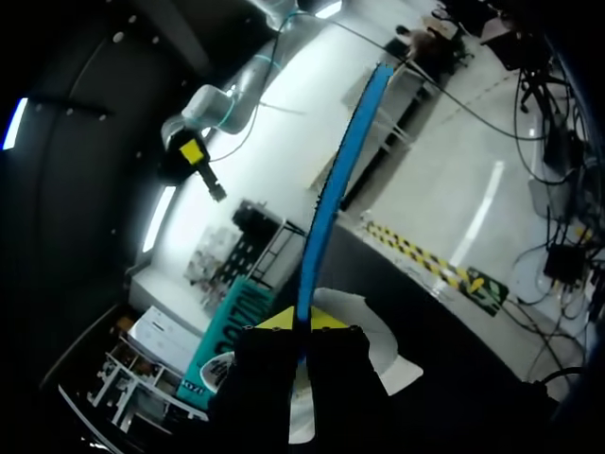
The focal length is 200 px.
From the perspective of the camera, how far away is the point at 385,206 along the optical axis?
2.046 metres

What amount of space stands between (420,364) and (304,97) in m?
3.355

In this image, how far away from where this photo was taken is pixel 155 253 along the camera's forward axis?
3084 millimetres

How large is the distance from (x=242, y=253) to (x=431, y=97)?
3.987 meters

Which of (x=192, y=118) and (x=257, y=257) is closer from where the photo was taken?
(x=192, y=118)

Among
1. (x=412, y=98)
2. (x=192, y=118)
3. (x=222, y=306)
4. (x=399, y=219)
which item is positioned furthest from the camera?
(x=412, y=98)

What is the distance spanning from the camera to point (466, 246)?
2.799 feet

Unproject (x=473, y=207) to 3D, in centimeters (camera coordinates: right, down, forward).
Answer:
(107.6, -15.6, 92.1)

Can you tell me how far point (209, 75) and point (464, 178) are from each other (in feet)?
11.272

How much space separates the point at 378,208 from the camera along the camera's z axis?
2162 millimetres

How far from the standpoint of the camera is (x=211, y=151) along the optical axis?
9.086ft

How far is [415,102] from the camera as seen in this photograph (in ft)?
8.706

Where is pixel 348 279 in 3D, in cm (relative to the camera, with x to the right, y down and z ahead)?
(8.3, 8.8, 35.8)

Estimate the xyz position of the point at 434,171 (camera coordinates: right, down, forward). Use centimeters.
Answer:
(122.4, -56.6, 151.8)

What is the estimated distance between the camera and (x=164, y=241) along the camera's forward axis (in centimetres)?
305.5

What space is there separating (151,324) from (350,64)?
17.734 feet

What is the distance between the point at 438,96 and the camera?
6.823ft

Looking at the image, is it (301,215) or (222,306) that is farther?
(301,215)

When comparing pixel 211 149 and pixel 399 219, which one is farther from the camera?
pixel 211 149

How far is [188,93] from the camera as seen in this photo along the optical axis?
217.4 cm

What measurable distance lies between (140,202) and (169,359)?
256.1 cm

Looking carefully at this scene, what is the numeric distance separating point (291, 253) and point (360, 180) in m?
1.609

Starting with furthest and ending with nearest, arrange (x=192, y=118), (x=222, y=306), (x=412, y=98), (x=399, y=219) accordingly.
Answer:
1. (x=412, y=98)
2. (x=399, y=219)
3. (x=222, y=306)
4. (x=192, y=118)
